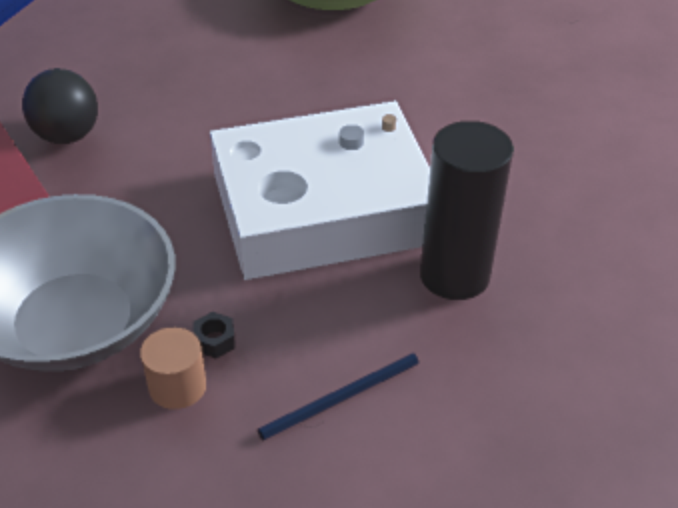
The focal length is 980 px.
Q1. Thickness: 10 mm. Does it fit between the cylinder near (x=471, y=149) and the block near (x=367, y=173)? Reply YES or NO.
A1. NO

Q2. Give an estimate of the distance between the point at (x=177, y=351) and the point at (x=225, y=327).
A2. 41 mm

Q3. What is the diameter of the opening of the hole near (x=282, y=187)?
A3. 26 mm

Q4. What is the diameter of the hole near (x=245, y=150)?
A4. 17 mm

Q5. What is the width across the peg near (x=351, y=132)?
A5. 13 mm

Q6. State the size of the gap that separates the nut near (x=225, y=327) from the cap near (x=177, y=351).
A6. 8 mm

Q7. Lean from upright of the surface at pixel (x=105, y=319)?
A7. 90 deg

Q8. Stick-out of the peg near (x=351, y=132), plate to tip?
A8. 7 mm

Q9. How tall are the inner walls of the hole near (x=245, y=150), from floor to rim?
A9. 4 mm

